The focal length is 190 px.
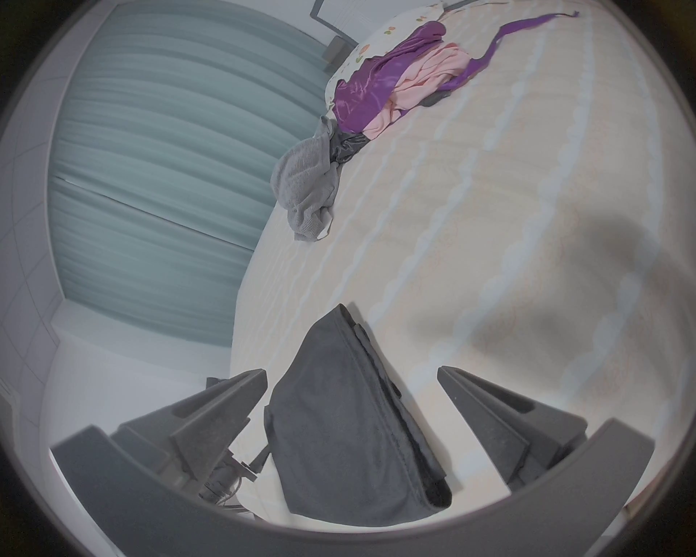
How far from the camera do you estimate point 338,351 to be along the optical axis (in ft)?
0.644

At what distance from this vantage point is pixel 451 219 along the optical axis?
0.149 meters

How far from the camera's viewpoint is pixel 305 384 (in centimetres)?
22.4

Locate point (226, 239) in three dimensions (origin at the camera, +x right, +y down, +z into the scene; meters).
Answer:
(-1.038, -0.342, 1.422)

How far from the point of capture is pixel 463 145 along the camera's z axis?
150mm

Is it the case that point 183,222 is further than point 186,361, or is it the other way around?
point 186,361

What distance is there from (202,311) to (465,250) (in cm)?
241.3

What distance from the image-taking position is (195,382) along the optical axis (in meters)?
1.819

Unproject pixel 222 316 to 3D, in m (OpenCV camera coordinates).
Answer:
(-1.464, 0.436, 1.915)

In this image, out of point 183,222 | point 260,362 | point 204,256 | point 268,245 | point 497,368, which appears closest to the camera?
point 497,368

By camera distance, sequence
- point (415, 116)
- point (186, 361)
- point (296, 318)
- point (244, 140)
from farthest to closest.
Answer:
point (186, 361) → point (244, 140) → point (296, 318) → point (415, 116)

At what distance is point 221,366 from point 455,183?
2848mm

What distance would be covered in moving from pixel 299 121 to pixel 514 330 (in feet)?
5.186

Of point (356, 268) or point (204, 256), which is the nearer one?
point (356, 268)

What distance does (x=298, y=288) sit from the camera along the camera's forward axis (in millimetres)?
372

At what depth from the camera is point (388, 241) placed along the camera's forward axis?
0.678ft

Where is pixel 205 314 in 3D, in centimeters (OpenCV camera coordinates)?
(-162.5, 39.8, 180.9)

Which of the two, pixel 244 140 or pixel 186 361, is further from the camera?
pixel 186 361

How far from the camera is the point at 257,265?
3.018 ft

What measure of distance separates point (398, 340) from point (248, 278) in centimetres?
117.2

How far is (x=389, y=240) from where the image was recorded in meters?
0.205

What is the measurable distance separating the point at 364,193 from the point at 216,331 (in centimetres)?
255.2

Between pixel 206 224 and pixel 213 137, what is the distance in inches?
26.74
